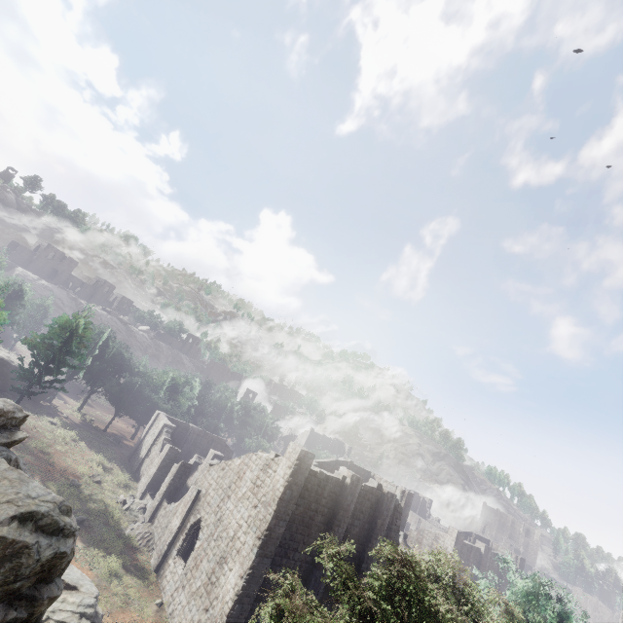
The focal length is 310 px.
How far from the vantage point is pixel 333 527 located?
803 inches

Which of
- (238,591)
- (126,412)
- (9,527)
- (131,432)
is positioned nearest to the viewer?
(9,527)

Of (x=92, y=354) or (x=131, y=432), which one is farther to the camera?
(x=131, y=432)

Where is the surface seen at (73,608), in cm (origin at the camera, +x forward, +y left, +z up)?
(1388, 1061, -1325)

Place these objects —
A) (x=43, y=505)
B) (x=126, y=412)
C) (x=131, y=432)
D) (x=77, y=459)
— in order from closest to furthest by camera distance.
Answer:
(x=43, y=505), (x=77, y=459), (x=126, y=412), (x=131, y=432)

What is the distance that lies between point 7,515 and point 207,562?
18.7 m

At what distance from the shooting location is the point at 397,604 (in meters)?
10.5

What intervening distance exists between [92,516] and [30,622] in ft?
77.8

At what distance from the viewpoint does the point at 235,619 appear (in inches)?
653

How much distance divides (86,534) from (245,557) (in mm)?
13362

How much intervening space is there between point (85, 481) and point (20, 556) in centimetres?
2908

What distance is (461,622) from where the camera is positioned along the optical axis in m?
12.4

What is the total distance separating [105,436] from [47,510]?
139 ft

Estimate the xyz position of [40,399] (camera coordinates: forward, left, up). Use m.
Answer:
(39.41, 34.30, -11.14)

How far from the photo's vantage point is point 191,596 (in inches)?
762

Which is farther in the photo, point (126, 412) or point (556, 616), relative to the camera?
point (126, 412)

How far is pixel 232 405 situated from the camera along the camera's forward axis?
72562 mm

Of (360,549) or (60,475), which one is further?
(60,475)

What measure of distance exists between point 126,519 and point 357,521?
66.0ft

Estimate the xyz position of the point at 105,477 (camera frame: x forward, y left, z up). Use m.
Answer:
(31.19, 20.61, -16.62)

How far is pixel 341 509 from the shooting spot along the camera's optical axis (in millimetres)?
20750

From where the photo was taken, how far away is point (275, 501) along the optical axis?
18141mm

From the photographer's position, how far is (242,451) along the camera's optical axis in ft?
234
